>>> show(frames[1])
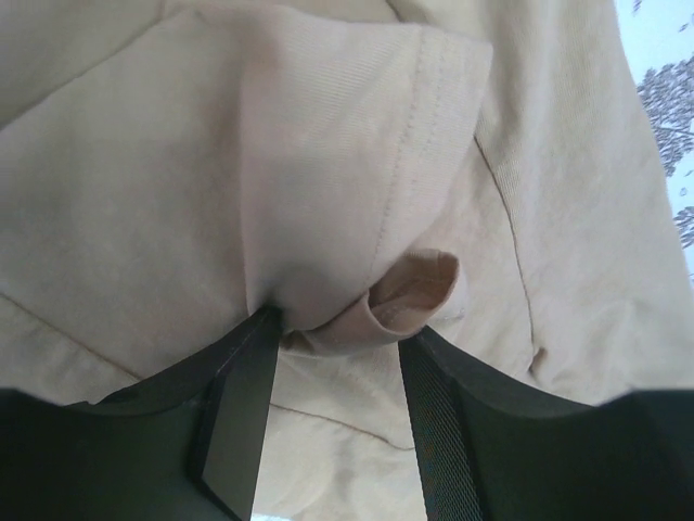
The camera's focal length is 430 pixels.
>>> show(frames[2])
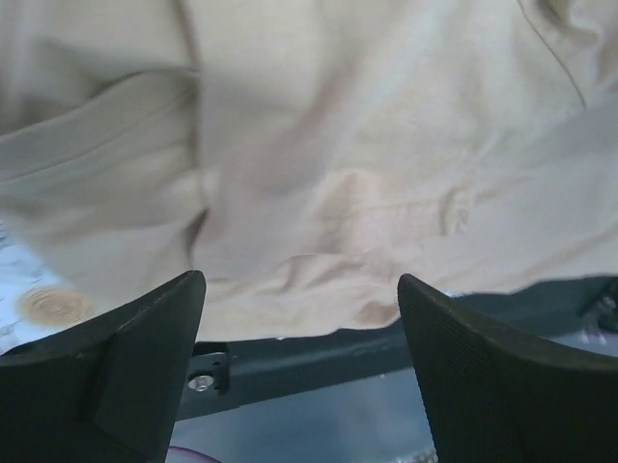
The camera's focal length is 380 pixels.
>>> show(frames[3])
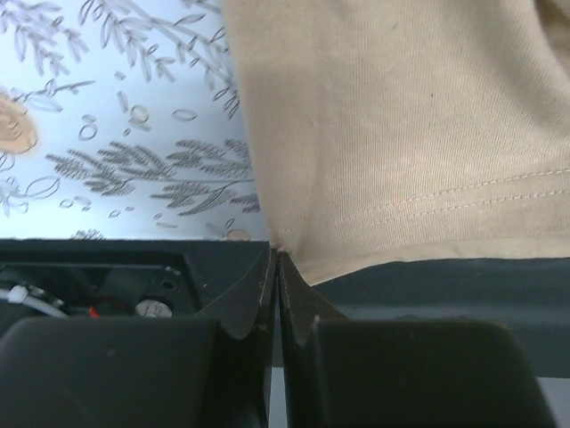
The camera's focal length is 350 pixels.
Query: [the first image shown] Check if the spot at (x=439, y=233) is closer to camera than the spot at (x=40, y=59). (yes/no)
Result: no
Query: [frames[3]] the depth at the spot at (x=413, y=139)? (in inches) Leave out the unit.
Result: 5
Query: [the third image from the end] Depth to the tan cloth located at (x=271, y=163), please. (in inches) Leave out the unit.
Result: 5
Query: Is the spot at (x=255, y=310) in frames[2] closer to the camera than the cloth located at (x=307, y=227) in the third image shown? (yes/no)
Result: no
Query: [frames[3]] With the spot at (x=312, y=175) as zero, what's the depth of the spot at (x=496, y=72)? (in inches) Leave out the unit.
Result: -1
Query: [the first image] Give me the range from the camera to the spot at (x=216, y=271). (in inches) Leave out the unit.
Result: 5
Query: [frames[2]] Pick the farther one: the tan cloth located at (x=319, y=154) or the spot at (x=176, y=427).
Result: spot at (x=176, y=427)
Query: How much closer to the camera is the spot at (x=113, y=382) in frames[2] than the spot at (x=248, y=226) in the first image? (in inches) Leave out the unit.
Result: 2
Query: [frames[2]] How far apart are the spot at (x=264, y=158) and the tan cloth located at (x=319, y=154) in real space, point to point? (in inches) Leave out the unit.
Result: 1
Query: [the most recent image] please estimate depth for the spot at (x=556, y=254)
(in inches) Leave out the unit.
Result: 6
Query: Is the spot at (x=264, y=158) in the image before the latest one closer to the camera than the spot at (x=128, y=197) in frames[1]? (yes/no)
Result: no
